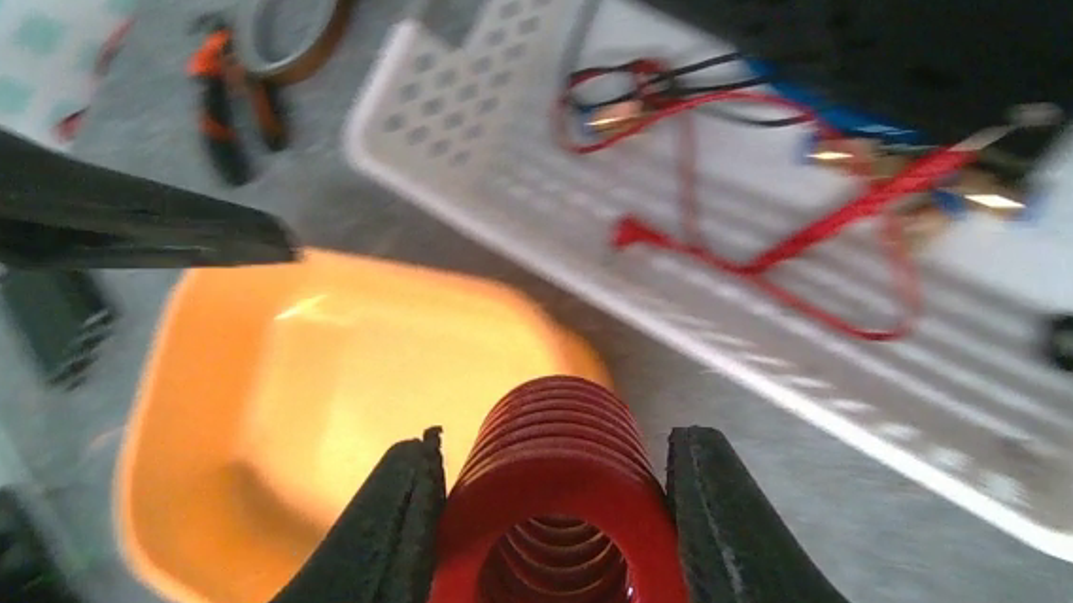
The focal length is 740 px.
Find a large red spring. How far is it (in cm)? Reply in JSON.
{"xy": [558, 581], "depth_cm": 9.8}
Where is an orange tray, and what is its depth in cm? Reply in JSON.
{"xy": [288, 373], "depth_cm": 41.0}
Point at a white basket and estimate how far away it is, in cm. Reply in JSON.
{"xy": [1032, 445], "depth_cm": 23.6}
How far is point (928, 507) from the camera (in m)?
0.25
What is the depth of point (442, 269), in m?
0.38
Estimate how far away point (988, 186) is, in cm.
25.3
